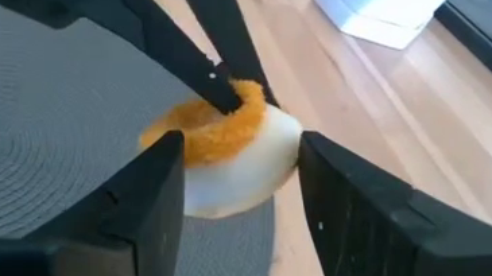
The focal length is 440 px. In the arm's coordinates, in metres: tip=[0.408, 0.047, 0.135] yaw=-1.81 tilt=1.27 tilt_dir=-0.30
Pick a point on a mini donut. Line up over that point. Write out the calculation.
Mini donut: at (221, 158)
Where the gripper would land: (237, 162)
Offset right in the image: about -0.004 m
Offset up in the image: about 0.001 m
Image right, in the arm's axes = (cos(yaw), sin(yaw)) = (cos(-1.81), sin(-1.81)) = (-0.237, -0.972)
Image up, in the arm's axes = (-sin(yaw), cos(yaw)) = (0.972, -0.237)
Move = offset right * image right + offset up * image up = -0.004 * (-0.237, -0.972) + 0.001 * (0.972, -0.237) = (0.002, 0.004) m
Target = tip + move = (0.408, 0.047) + (0.002, 0.004) = (0.410, 0.051) m
Distance to move = sqrt(0.002^2 + 0.004^2) = 0.004 m
Lined up already (within 0.02 m)? 0.004 < 0.02, so yes
